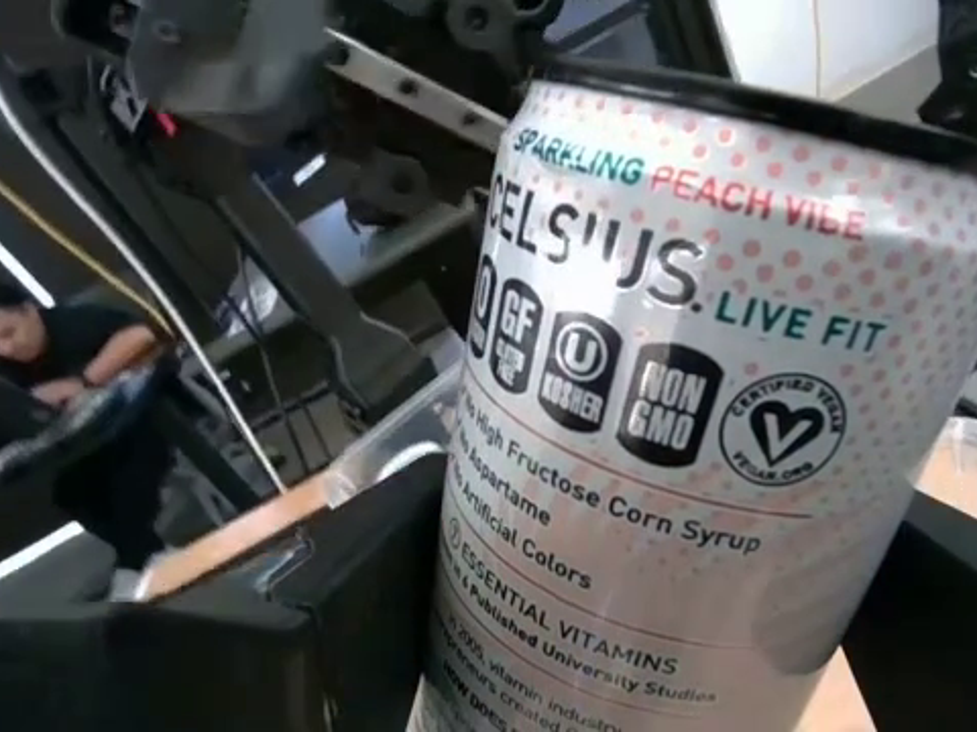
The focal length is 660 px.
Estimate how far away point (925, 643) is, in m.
0.07
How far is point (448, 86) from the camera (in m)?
0.20
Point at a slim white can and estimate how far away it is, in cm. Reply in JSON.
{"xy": [750, 247], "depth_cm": 5.5}
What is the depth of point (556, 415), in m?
0.07
